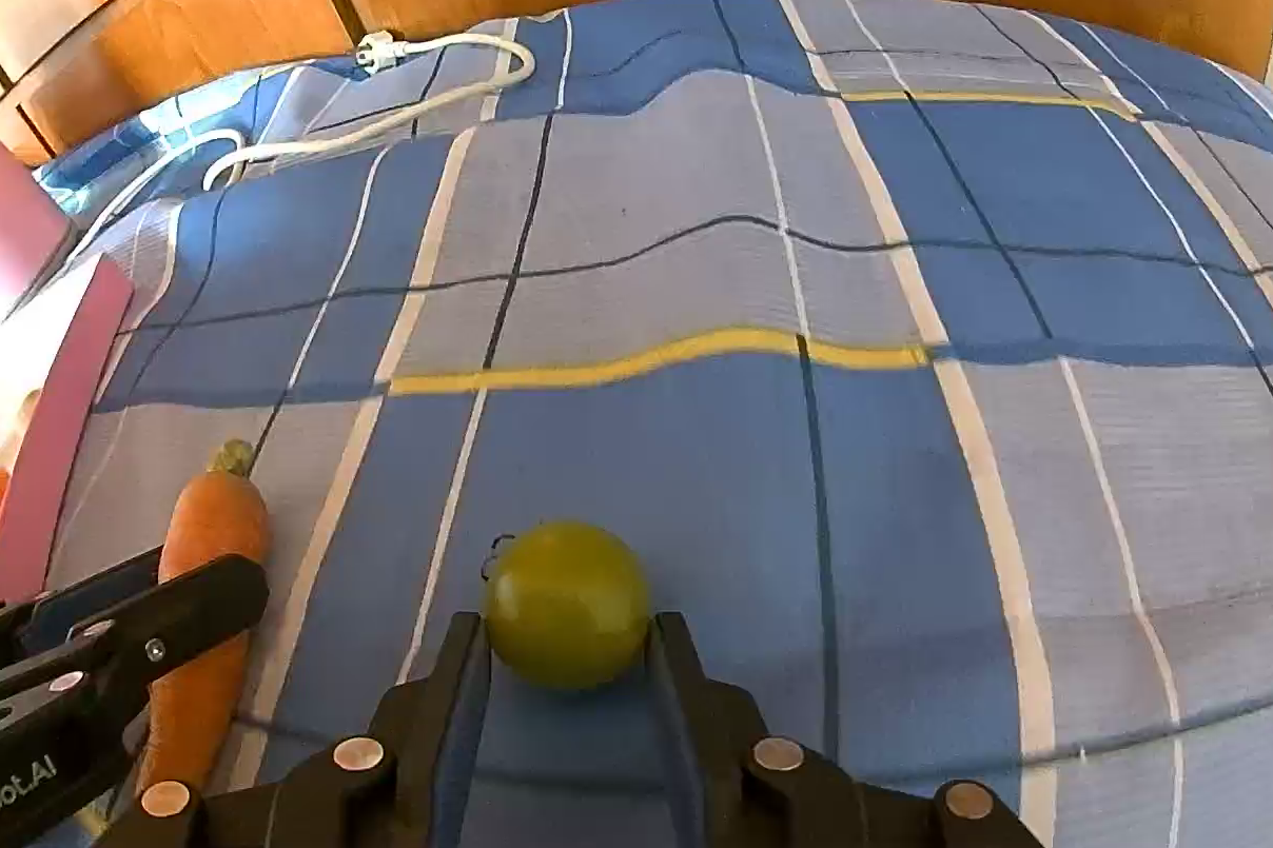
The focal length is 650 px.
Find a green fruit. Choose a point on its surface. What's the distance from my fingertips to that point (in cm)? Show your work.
Where the fingertips would meet: pixel (570, 636), depth: about 12.9 cm
Green fruit: pixel (569, 605), depth: about 11.2 cm
Ahead = object depth - fingertip depth = 11.2 - 12.9 = -1.7 cm
Right of the fingertips: about 0.0 cm
Down from the fingertips: about -1.1 cm
Total distance = sqrt(ahead^2 + right^2 + down^2) = sqrt((-1.7)^2 + 0.0^2 + (-1.1)^2) = 2.0 cm
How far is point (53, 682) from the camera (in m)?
0.086
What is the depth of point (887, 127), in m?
0.215
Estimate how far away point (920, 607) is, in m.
0.117
